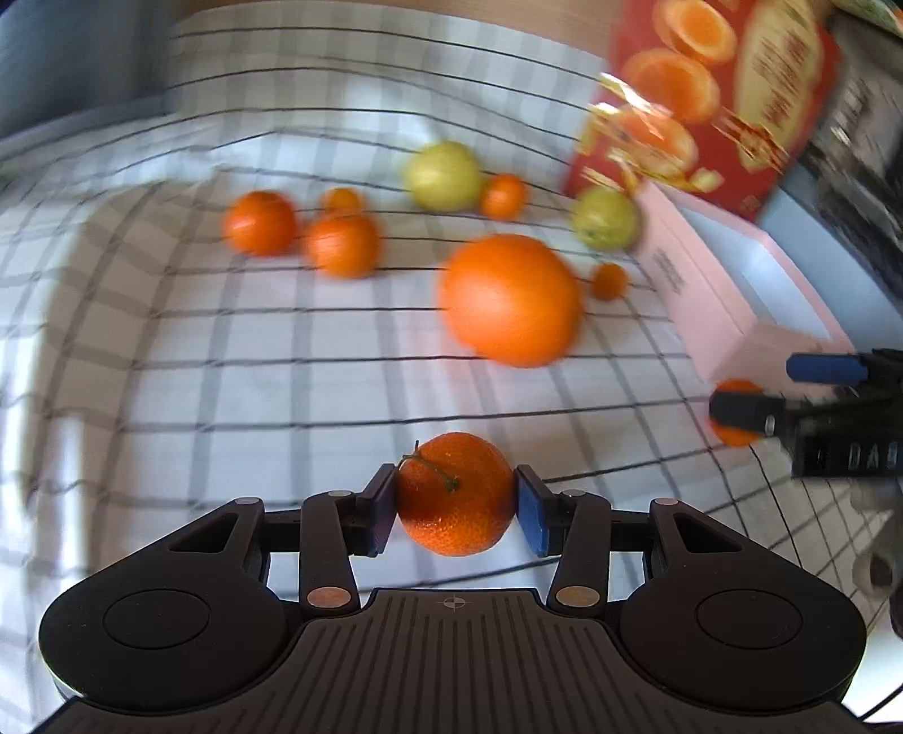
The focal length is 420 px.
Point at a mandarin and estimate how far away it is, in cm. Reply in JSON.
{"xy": [456, 498], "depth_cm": 12.3}
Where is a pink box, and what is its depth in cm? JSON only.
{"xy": [741, 306], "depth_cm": 23.6}
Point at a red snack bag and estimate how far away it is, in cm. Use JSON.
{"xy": [713, 95], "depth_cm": 28.5}
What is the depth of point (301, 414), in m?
0.191
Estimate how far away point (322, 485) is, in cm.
17.1
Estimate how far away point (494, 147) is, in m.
0.362
